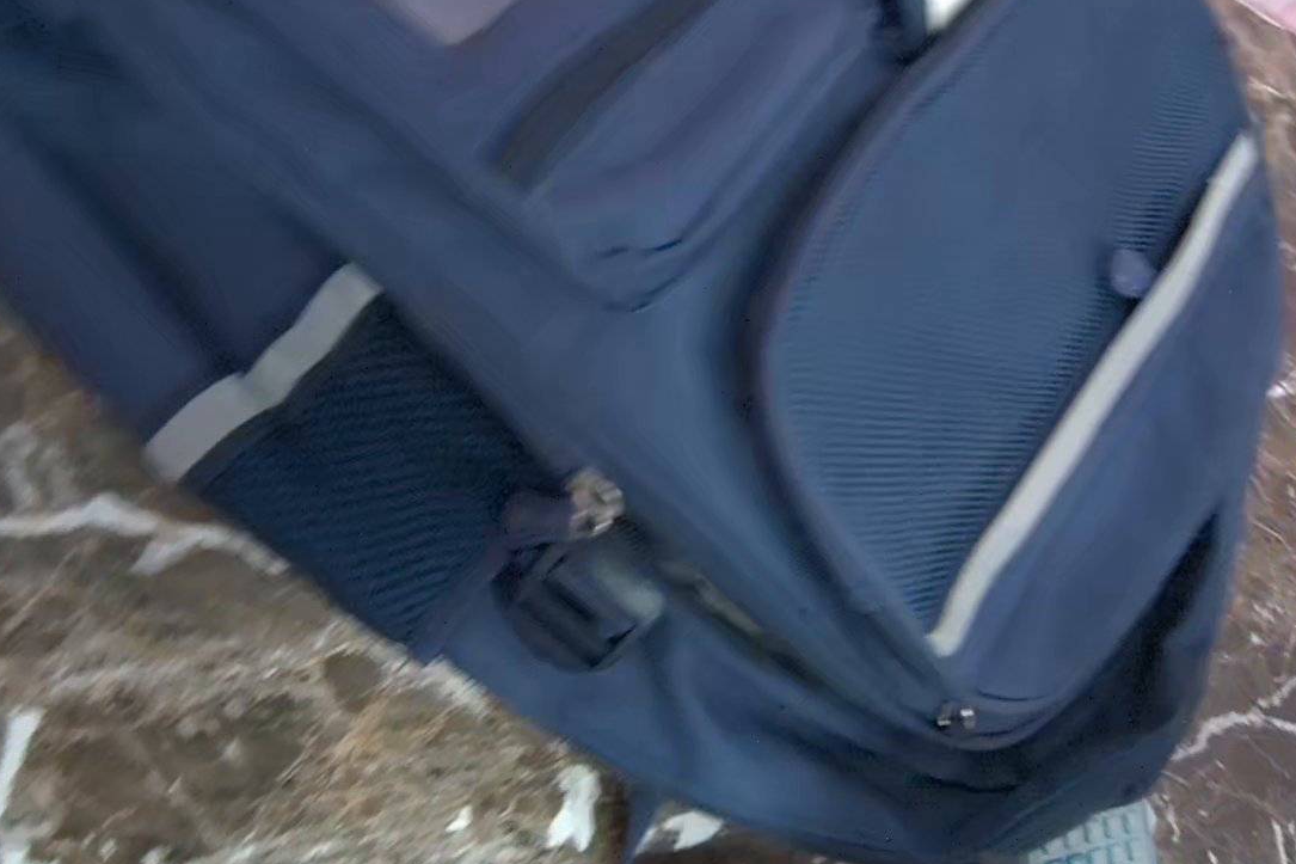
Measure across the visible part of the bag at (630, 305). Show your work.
Real size ≈ 39.4 cm
Edge pixels: (11, 305), (1279, 305)
Size in the image = 1279 - 11 = 1268 px
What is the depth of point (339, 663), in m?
0.236
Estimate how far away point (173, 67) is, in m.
0.165
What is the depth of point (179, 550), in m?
0.222
